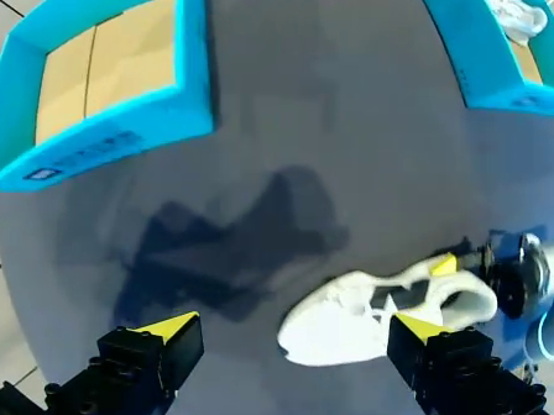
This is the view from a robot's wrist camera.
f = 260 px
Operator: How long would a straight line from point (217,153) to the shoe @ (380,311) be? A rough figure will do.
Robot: 28 centimeters
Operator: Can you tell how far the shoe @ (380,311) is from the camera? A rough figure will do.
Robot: 27 centimeters
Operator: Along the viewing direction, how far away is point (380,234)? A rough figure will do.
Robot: 34 centimeters
